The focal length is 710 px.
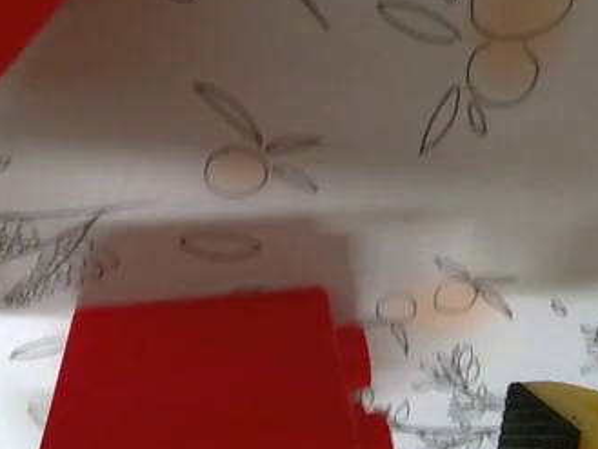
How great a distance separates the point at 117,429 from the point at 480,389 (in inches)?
2.49

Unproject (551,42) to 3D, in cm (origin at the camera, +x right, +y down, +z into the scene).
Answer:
(3.2, -2.3, 9.1)

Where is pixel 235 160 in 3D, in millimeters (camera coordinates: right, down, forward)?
(-9, -9, 95)

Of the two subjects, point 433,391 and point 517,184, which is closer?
point 517,184

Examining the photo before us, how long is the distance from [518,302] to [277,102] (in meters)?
0.051

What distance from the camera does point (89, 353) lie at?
0.100 m

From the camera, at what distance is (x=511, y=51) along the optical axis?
91 millimetres

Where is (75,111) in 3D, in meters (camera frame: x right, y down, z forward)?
(-0.029, -0.015, 0.089)

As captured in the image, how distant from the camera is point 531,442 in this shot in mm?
92

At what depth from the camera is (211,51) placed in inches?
3.40

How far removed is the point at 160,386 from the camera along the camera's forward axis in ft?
0.311

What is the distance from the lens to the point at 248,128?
3.65 inches

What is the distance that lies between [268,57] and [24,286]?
0.050 m

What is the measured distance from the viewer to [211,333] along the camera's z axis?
0.102 metres

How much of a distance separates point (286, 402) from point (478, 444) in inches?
2.12

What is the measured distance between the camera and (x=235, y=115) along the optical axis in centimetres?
9.2

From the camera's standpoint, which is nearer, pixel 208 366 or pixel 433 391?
pixel 208 366

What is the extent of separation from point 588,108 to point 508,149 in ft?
0.038

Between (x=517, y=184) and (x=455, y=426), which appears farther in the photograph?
(x=455, y=426)

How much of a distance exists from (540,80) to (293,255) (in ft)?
0.135

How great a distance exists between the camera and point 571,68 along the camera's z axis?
3.65 inches
